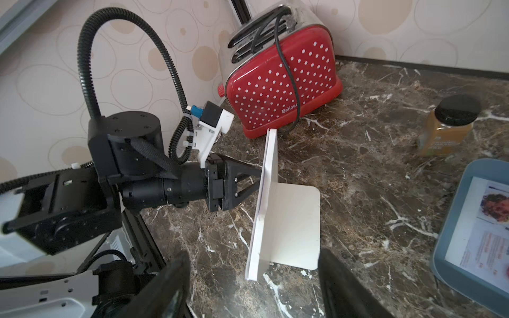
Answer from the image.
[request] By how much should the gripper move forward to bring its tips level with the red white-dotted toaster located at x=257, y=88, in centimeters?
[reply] 34.2 cm
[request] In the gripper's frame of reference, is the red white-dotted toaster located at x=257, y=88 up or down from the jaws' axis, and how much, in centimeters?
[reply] up: 4.1 cm
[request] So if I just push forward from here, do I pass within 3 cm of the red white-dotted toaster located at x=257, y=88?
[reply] no
